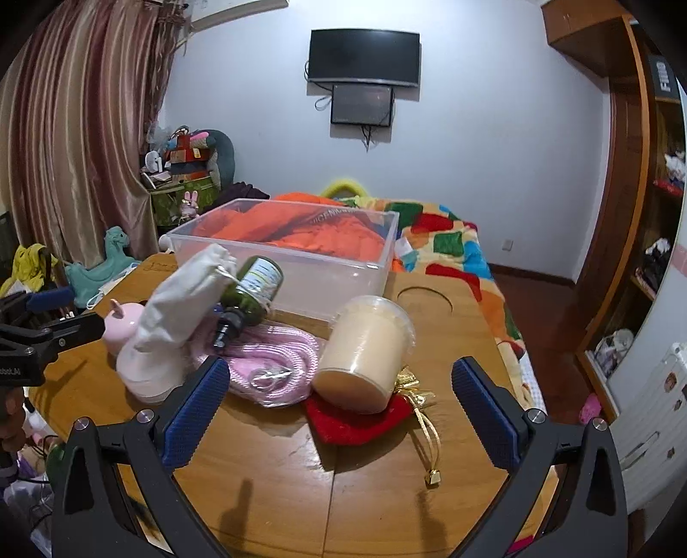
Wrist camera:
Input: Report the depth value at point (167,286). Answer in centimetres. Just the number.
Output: 17.0
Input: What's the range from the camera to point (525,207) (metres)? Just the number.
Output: 1.596
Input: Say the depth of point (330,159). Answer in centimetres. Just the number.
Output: 171.4
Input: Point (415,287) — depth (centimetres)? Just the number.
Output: 33.8
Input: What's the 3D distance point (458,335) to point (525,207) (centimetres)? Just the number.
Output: 197.4
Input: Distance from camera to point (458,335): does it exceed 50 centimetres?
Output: nope
